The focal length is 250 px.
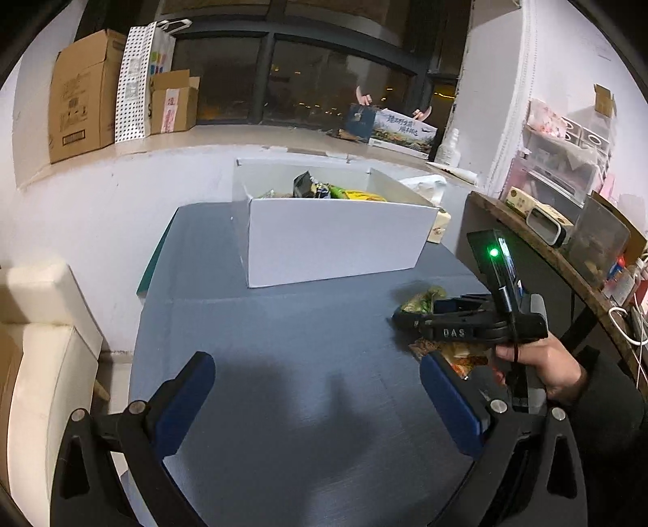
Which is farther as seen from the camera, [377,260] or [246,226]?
[377,260]

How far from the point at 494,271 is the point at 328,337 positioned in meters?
0.19

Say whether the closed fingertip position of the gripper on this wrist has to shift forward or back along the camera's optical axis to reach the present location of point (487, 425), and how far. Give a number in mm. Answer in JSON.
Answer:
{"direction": "back", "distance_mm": 74}

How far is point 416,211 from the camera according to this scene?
0.33 metres

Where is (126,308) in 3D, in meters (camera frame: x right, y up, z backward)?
(-0.581, -0.085, -0.582)

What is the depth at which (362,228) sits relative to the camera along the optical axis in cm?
31.5

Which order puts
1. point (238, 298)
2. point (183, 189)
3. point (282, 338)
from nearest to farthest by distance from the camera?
point (282, 338)
point (238, 298)
point (183, 189)

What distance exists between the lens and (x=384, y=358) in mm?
262

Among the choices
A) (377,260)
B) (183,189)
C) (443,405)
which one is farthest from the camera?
(183,189)

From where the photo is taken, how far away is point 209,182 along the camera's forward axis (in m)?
0.46

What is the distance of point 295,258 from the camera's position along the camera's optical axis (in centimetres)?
30.6

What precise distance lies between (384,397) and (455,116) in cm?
104.6

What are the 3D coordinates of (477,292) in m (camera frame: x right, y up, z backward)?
(0.301, -0.023, -0.406)

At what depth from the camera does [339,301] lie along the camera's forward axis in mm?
322

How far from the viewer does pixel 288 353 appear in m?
0.25

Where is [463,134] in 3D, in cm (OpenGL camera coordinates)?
(55.8, 56.2, -72.0)

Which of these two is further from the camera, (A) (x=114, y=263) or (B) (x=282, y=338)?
(A) (x=114, y=263)

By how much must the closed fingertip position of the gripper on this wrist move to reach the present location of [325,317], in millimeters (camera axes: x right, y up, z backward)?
(8, -9, -166)

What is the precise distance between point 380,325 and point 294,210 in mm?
171

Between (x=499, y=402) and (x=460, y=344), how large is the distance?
0.20 metres

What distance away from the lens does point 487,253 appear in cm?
18.7

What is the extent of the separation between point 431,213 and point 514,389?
276 millimetres

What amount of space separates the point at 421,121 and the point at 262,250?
96.1 centimetres

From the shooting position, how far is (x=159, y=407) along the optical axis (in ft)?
0.21

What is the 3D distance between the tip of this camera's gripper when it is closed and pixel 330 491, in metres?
0.13

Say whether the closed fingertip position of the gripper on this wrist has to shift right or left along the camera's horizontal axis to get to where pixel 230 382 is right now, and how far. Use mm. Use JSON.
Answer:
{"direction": "left", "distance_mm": 82}

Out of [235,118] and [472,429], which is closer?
[472,429]
